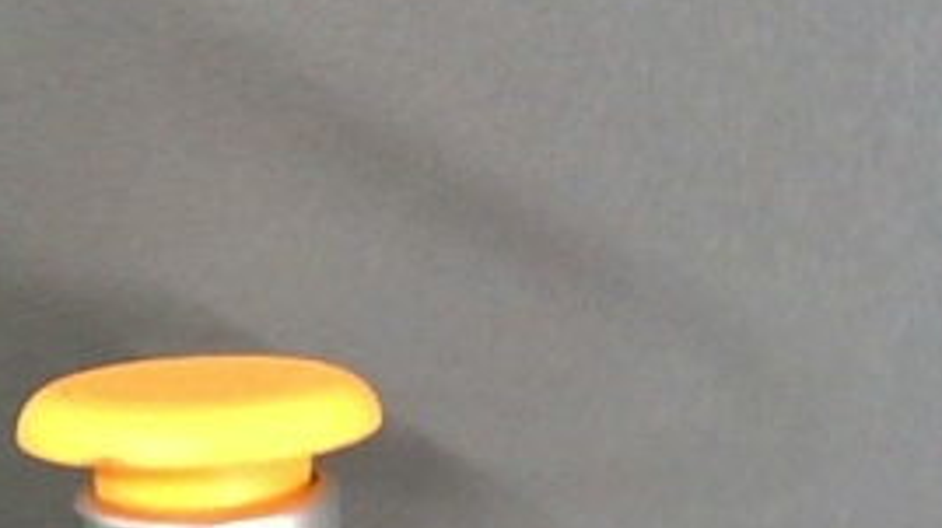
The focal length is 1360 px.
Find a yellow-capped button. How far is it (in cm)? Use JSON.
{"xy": [194, 431], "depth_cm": 13.5}
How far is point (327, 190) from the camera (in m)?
0.19
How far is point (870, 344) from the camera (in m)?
0.19
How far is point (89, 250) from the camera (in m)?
0.19
